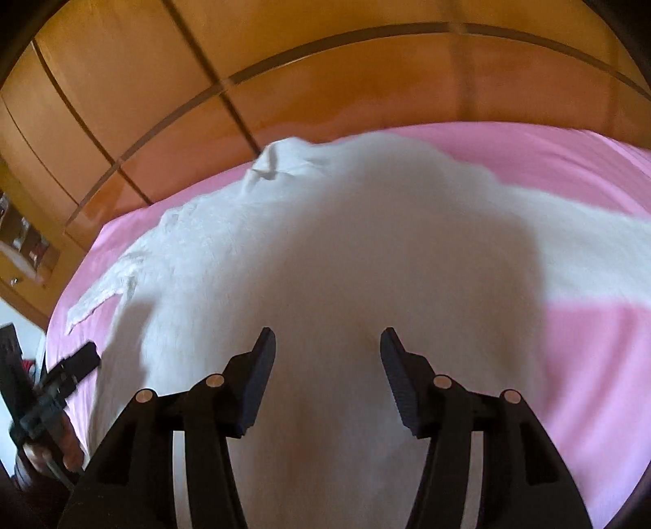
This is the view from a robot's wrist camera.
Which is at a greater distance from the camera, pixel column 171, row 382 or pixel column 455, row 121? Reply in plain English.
Pixel column 455, row 121 is deeper.
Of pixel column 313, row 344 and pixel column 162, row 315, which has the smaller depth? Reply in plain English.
Should be pixel column 313, row 344.
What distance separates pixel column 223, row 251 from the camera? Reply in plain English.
22.7 cm from the camera.
